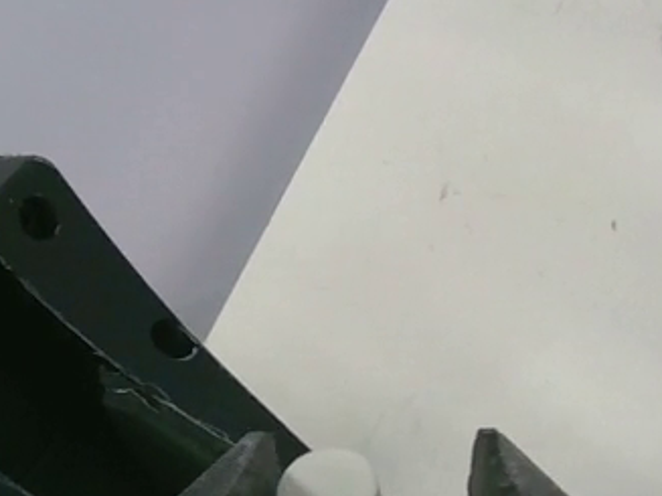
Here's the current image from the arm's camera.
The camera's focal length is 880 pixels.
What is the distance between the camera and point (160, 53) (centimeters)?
Point (160, 53) sits about 67.3 centimeters away.
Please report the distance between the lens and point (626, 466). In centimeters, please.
Looks like 42.8 centimeters.
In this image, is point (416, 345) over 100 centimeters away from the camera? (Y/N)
N.
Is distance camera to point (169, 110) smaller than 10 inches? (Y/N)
N.
